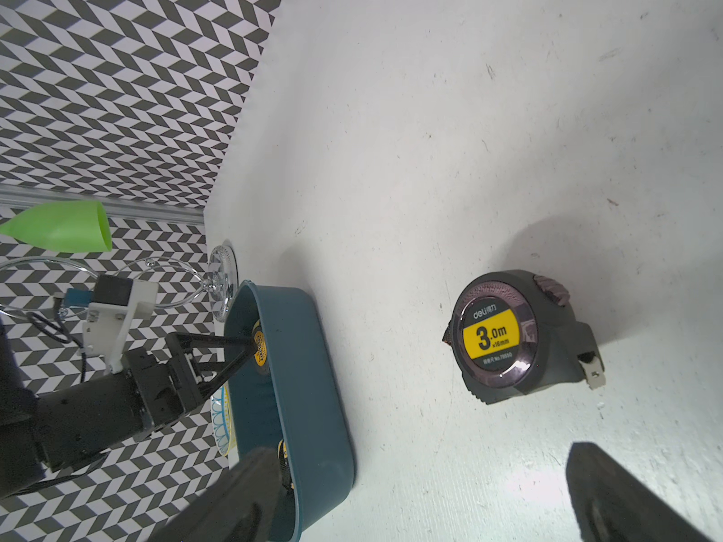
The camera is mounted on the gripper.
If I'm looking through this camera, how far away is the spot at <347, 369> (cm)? 29
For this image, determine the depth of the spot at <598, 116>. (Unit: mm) 129
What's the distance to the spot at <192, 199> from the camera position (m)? 0.80
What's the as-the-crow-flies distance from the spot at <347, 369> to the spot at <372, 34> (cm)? 27
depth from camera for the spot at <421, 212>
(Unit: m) 0.22
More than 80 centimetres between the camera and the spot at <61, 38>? No.
